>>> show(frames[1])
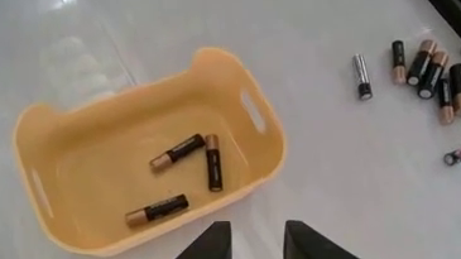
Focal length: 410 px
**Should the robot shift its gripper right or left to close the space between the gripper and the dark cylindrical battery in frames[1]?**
right

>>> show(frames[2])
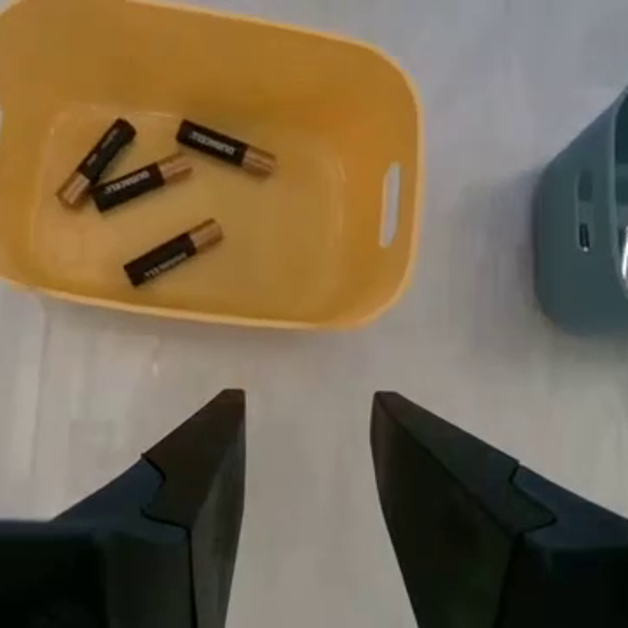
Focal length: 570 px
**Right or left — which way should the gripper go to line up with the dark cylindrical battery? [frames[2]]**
left

